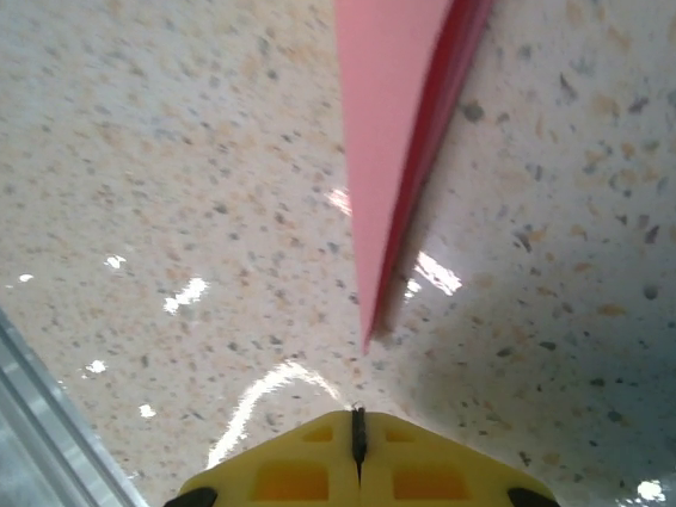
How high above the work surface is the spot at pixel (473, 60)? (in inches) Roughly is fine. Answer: 0
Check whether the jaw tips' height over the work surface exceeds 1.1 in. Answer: No
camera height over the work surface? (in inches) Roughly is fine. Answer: 3
